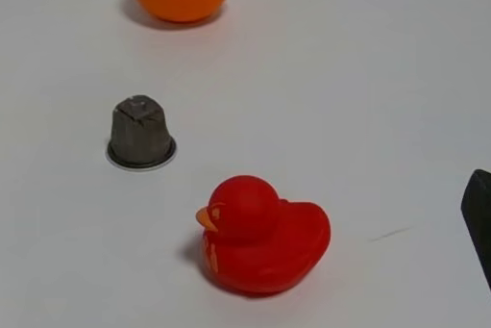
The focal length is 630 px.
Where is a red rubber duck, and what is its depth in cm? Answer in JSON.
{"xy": [265, 237], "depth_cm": 24.5}
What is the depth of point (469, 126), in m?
0.34
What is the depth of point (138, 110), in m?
0.31
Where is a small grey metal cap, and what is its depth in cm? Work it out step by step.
Pixel: (140, 131)
Endpoints: (137, 170), (149, 97)
Size in pixels = √((149 - 137)² + (170 - 97)²) = 74 px
Real size ≈ 3.6 cm
Depth = focal length × real size / size in pixels = 630 × 3.6 / 74 = 30.6 cm
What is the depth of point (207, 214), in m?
0.25
